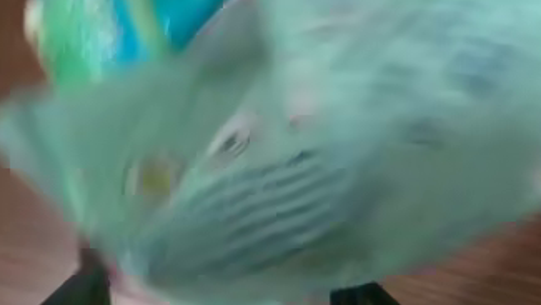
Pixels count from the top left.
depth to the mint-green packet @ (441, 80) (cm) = 9
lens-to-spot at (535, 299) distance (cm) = 13
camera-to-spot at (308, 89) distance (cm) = 9
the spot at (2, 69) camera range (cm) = 21
